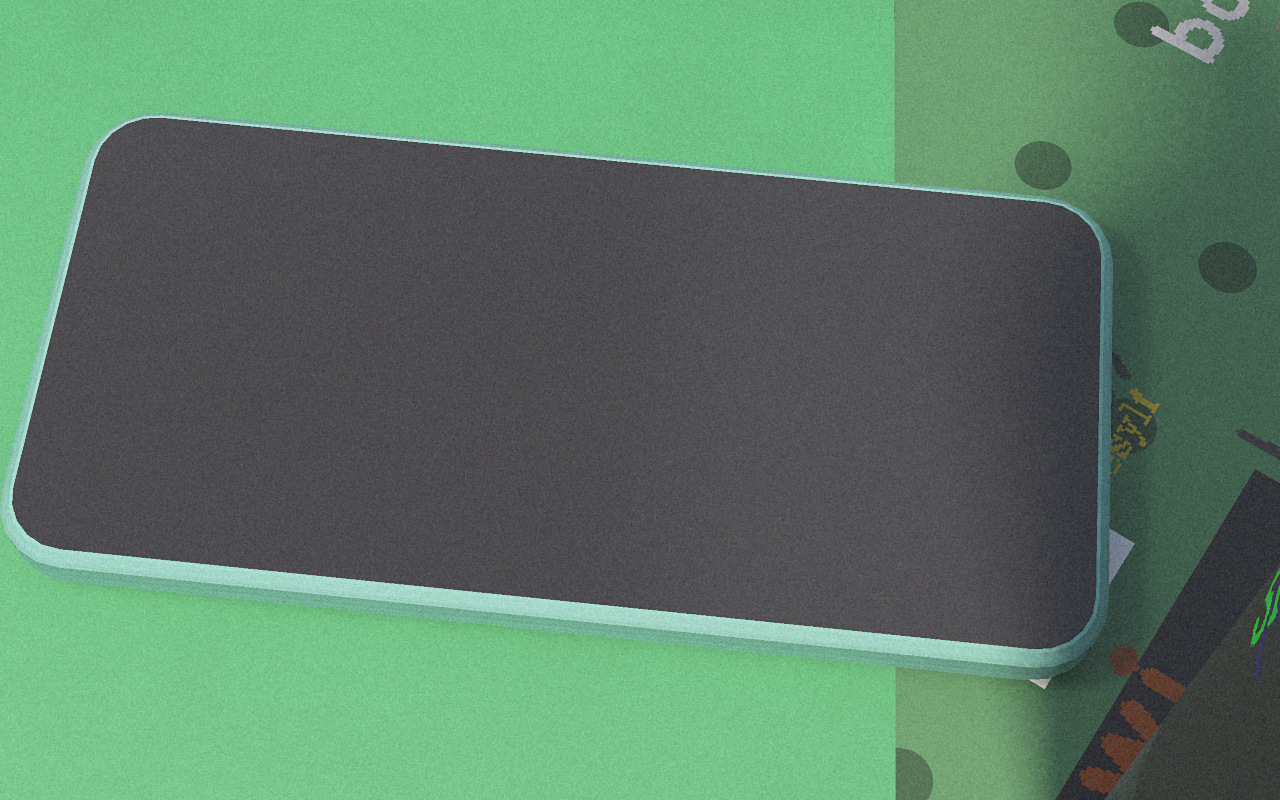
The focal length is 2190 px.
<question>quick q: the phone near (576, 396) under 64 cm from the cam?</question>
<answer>yes</answer>
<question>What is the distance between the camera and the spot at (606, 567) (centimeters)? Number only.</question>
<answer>28.8</answer>
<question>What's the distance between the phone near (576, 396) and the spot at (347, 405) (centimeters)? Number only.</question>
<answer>3.1</answer>
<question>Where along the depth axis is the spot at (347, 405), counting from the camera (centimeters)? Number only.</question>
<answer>29.8</answer>
